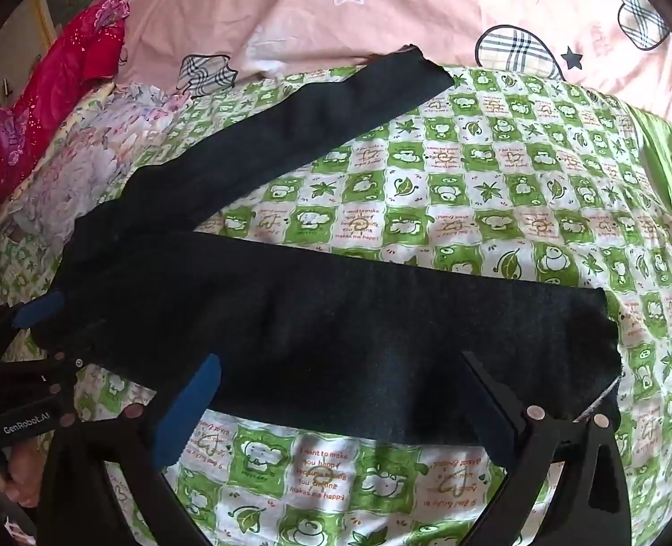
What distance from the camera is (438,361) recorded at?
6.13 inches

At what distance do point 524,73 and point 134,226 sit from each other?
0.59 meters

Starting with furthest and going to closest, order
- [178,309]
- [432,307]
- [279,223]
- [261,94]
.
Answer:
[261,94] → [279,223] → [178,309] → [432,307]

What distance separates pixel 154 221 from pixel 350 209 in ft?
0.74

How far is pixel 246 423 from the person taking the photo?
0.16 m

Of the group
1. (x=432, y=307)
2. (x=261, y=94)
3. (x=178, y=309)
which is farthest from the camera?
(x=261, y=94)

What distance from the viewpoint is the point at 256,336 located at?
0.612ft

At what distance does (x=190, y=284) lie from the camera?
21.4cm

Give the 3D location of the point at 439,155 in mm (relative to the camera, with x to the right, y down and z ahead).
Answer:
(112, -127, 264)

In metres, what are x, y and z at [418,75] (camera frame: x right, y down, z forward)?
(0.111, -0.264, 0.289)

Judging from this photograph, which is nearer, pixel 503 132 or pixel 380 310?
pixel 380 310

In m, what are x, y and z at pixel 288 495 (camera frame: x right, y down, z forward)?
(-0.029, 0.139, 0.130)

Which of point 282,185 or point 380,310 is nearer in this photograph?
point 380,310

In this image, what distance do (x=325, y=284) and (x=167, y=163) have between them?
0.973 ft

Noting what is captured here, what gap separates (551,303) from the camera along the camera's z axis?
0.481 feet

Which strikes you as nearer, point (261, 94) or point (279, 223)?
point (279, 223)

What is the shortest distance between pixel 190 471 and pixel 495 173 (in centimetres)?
37.6

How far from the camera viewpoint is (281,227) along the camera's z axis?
0.791 ft

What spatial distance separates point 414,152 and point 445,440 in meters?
0.27

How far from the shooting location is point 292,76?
362 millimetres

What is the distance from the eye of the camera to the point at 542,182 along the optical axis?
21.6 centimetres

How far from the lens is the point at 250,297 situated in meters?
0.20

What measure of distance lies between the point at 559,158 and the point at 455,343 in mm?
261
